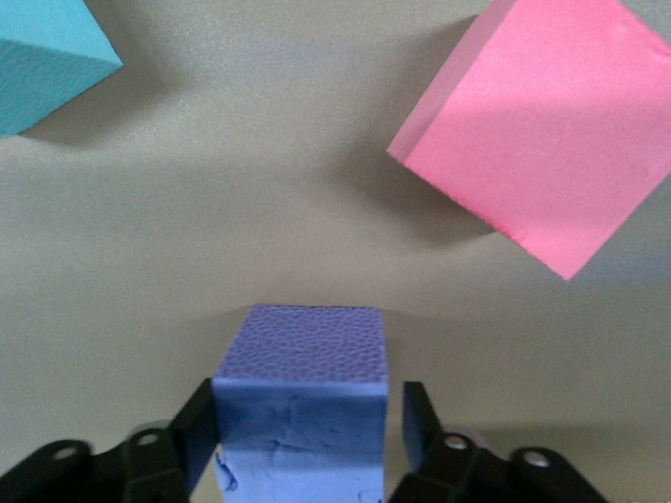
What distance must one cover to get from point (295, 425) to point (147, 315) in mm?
99

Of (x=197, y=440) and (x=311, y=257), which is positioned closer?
(x=197, y=440)

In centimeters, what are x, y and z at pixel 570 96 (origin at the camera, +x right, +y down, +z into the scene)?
(5.9, -4.0, 10.2)

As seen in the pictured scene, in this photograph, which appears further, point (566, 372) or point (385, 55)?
point (566, 372)

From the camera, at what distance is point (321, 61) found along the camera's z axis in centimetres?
15.6

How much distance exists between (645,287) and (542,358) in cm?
5.4

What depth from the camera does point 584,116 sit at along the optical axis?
103 mm

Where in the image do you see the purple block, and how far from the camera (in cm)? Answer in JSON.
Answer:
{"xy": [301, 356], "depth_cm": 14.8}

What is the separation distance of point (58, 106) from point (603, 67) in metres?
0.188

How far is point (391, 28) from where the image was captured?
0.151 meters

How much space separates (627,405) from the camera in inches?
7.81

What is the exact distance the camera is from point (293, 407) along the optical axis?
135 millimetres

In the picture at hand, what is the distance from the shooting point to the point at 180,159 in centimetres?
17.0

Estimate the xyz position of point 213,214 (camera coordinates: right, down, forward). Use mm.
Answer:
(-55, -18, 177)

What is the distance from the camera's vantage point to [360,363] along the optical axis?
0.474ft

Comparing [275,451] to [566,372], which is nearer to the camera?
[275,451]

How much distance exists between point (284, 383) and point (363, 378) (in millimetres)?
26

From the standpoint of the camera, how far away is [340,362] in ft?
0.476
